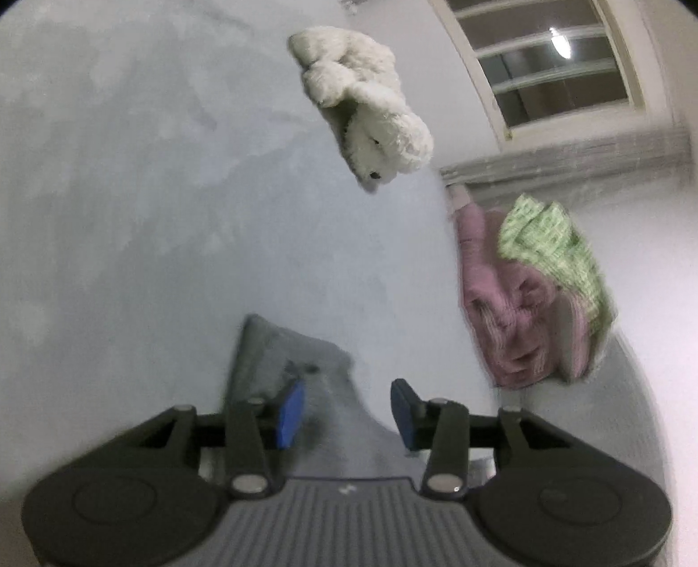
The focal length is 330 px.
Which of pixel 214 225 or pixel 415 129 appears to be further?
pixel 415 129

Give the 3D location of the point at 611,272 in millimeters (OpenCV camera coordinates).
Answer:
(1588, -100, 1559)

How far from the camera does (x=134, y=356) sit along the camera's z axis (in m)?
0.12

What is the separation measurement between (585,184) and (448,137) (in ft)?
3.62

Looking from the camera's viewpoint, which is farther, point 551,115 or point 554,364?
point 551,115

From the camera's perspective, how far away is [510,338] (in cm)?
99.7

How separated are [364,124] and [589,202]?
245.5 cm

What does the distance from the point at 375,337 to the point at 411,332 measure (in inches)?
5.12

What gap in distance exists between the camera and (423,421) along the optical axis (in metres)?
0.10

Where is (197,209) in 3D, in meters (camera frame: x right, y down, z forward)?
(-0.089, -0.045, 0.179)

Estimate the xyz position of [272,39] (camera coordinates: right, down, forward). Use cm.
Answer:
(-9.3, -30.5, 32.3)

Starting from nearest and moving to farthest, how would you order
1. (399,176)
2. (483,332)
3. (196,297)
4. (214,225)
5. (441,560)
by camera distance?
(441,560) < (196,297) < (214,225) < (399,176) < (483,332)

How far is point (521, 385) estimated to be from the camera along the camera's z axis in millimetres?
1088

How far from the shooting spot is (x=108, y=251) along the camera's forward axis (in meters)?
0.12

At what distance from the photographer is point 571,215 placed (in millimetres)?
2098

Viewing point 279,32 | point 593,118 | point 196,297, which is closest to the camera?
point 196,297

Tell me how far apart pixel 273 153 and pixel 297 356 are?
17.4 cm

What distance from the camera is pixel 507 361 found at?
104.9cm

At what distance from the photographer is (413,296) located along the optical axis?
51.9cm

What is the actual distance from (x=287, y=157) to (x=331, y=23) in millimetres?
588

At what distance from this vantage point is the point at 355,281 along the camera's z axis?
347 millimetres

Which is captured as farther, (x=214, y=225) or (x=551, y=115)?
(x=551, y=115)

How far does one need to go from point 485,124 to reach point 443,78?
17.75 inches
